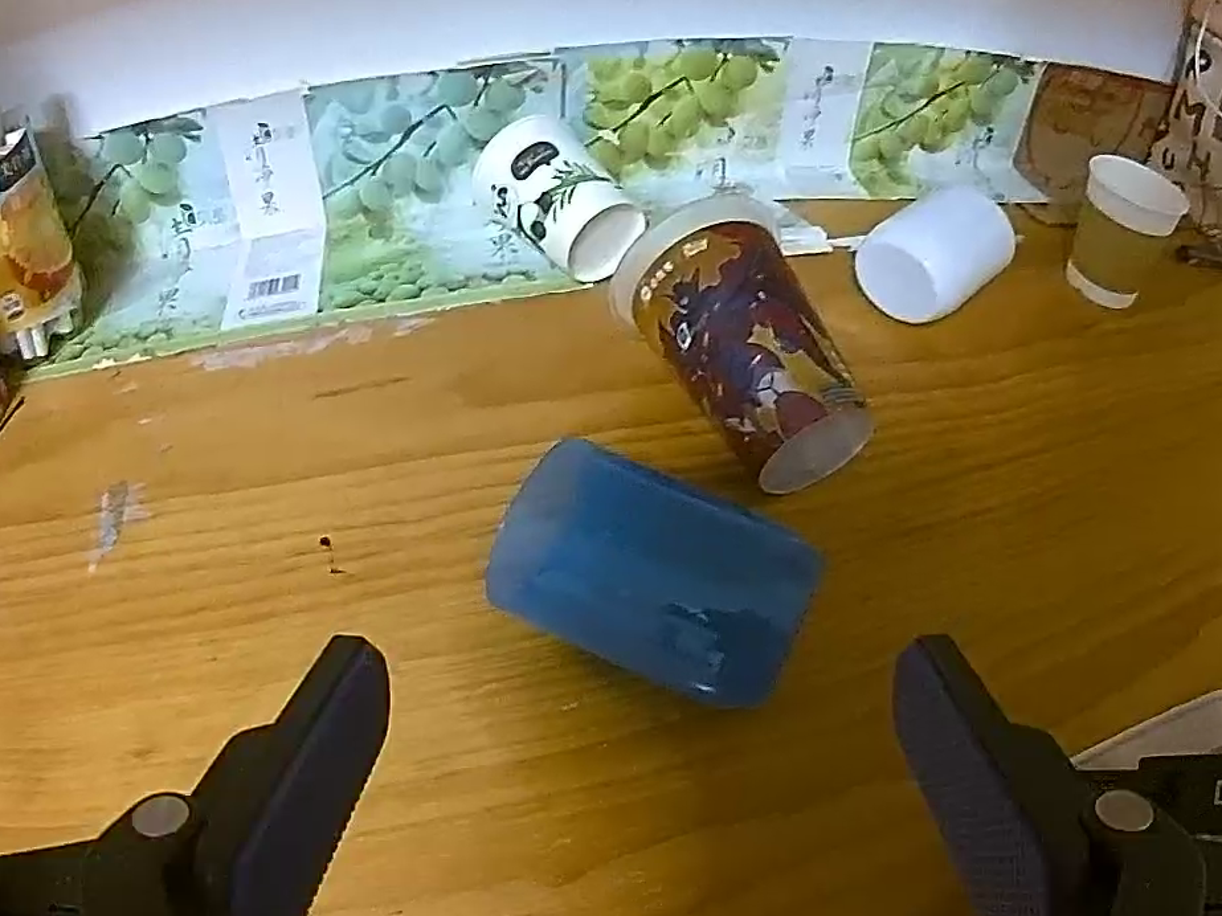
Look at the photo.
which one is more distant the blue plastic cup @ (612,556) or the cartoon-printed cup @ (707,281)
The cartoon-printed cup
